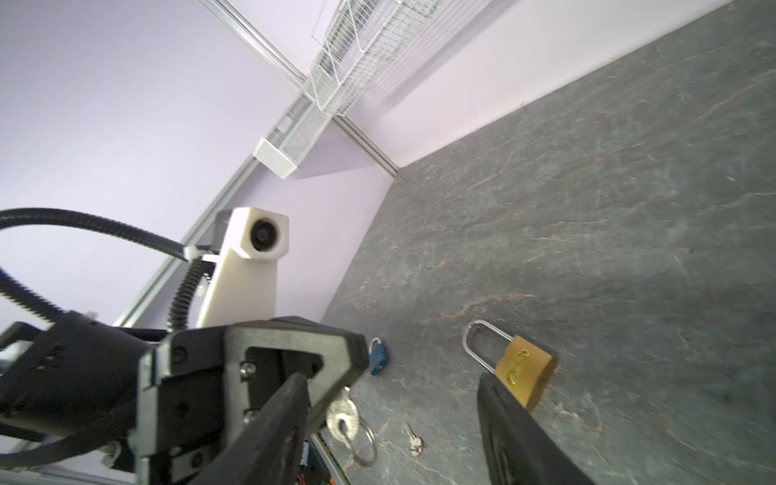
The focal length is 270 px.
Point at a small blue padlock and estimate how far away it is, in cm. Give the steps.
Location: (379, 357)
Edges: (378, 337), (379, 373)
Apparent span = √((379 − 378)² + (373 − 337)²) = 36 px
Actual span ≈ 6.0 cm
Depth = focal length × actual span / apparent span = 270 × 6.0 / 36 = 45.0 cm
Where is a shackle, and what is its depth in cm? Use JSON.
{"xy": [465, 337], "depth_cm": 37.3}
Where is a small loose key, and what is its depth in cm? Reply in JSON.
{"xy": [413, 439], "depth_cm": 35.2}
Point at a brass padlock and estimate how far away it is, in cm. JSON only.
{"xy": [524, 369], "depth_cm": 28.2}
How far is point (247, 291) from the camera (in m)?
0.181
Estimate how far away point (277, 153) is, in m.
0.686
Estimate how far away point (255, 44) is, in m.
0.799
